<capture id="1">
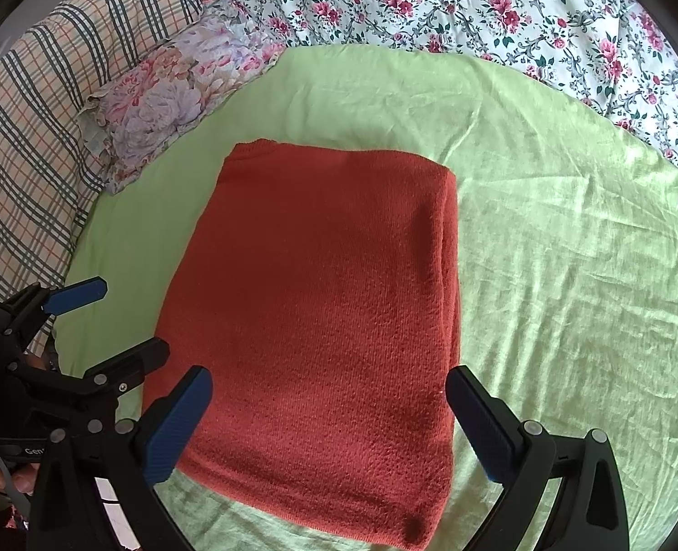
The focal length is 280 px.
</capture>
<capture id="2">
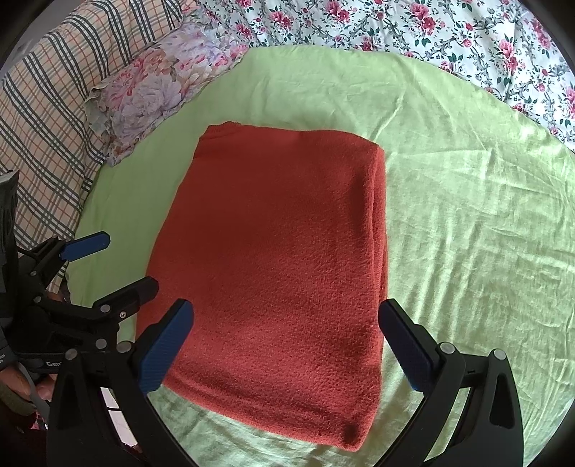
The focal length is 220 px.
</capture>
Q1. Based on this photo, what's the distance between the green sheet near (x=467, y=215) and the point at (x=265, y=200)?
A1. approx. 20.3 cm

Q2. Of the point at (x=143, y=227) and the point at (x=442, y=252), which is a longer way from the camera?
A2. the point at (x=143, y=227)

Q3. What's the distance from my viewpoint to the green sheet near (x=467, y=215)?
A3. approx. 16.6 cm

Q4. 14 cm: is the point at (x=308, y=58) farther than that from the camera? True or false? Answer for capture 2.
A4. true

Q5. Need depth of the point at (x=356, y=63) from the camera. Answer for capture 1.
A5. approx. 31.4 cm

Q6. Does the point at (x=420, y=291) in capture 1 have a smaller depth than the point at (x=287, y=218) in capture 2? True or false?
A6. true

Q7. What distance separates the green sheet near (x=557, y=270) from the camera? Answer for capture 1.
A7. approx. 17.2 cm

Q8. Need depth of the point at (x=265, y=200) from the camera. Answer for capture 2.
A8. approx. 19.2 cm

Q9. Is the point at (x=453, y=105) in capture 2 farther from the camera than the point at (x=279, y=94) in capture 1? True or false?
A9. false

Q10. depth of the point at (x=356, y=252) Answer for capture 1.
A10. approx. 17.6 cm

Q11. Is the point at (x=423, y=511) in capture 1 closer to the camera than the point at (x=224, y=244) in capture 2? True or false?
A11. true

